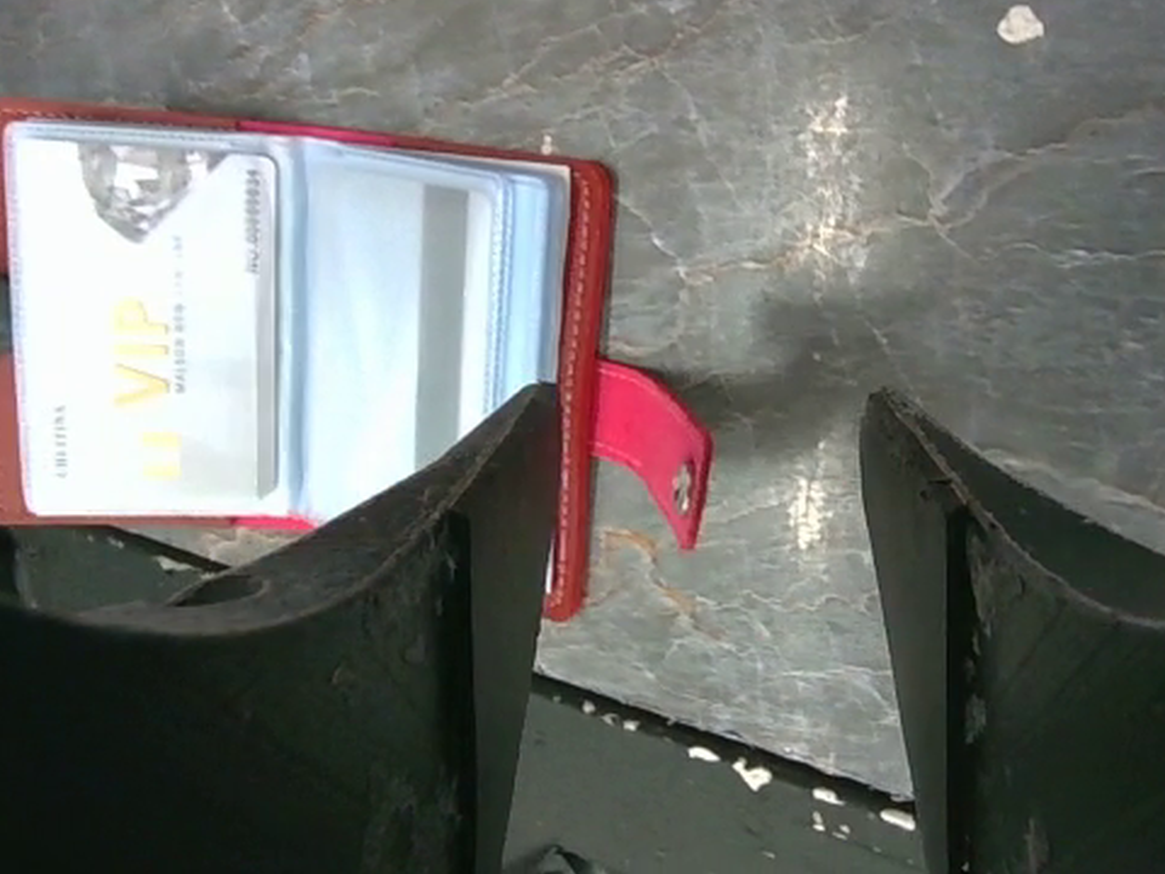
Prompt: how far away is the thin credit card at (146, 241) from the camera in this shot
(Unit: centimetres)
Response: 21.8 centimetres.

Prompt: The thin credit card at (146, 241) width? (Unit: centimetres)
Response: 5.7 centimetres.

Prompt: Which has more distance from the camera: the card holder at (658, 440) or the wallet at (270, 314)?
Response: The wallet.

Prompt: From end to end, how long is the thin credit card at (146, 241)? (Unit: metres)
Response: 0.090 metres.

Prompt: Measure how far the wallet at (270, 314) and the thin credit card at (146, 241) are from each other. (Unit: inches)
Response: 1.2 inches.

